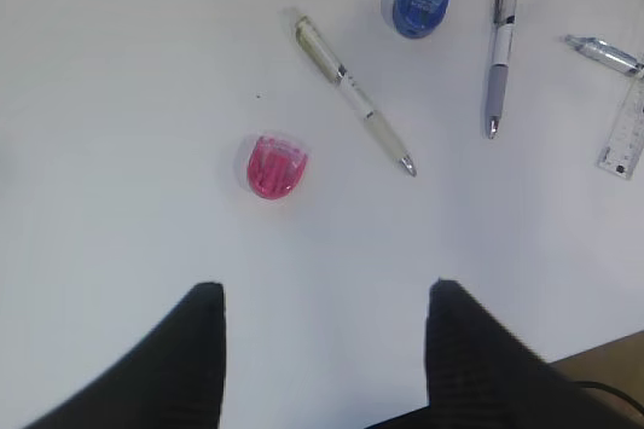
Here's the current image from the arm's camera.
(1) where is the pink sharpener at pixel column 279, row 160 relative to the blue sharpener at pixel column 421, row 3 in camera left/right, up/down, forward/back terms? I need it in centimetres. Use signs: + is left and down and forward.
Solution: 10.0, 11.3, -2.6
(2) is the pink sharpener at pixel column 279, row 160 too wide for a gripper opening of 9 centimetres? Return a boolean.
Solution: false
